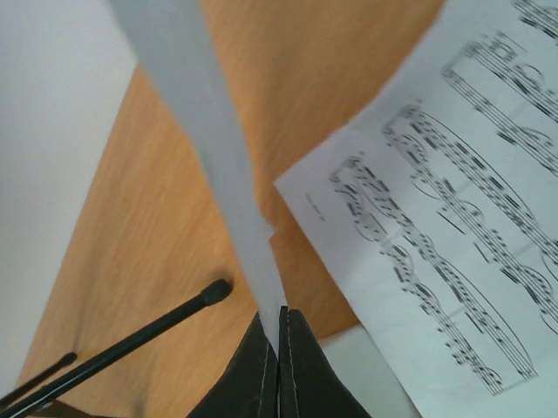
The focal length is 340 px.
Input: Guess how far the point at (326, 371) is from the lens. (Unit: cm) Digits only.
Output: 6.1
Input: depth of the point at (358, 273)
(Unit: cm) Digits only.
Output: 22.2
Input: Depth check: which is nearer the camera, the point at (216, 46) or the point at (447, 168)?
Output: point at (447, 168)
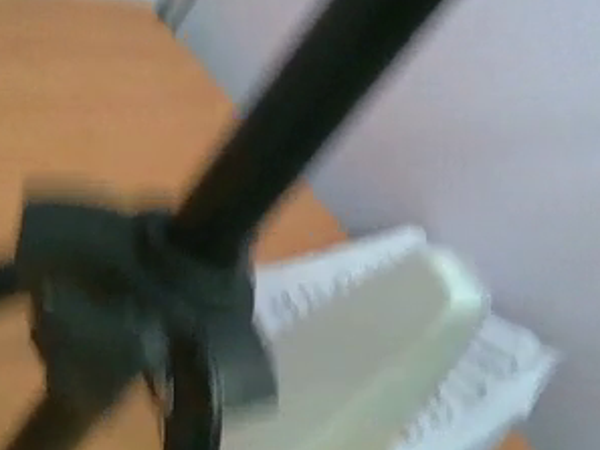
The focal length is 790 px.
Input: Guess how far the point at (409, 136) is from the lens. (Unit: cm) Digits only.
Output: 79.7
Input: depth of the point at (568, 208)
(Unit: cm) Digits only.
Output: 72.8
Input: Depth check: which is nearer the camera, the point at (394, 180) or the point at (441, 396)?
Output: point at (441, 396)
